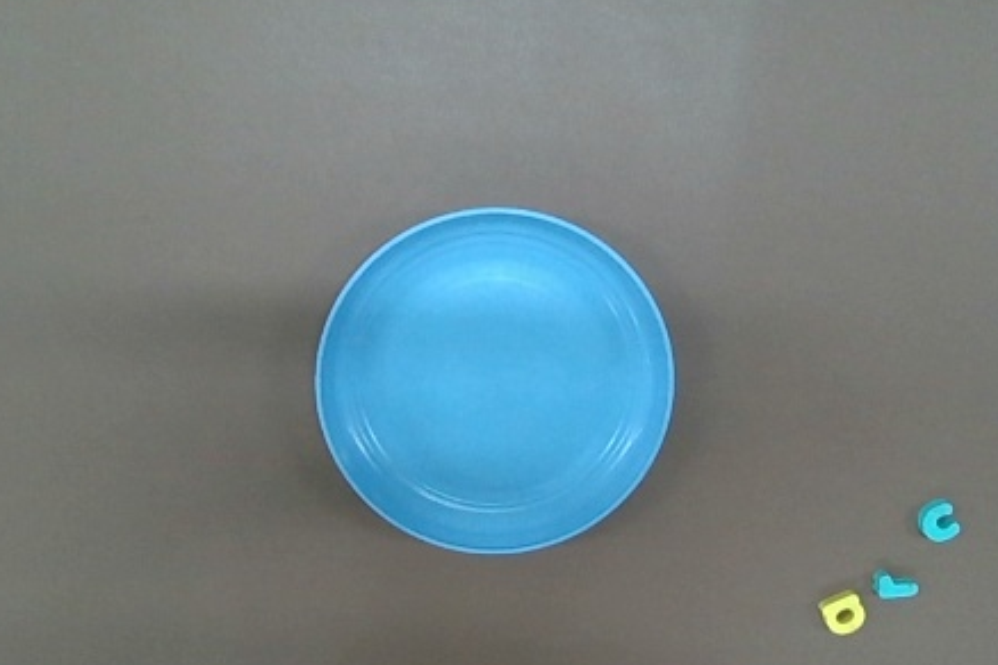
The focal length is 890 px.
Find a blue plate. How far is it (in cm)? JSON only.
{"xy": [493, 381], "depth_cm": 50.8}
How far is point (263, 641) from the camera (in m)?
0.551
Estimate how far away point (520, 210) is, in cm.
46.3
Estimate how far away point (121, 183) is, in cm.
47.9
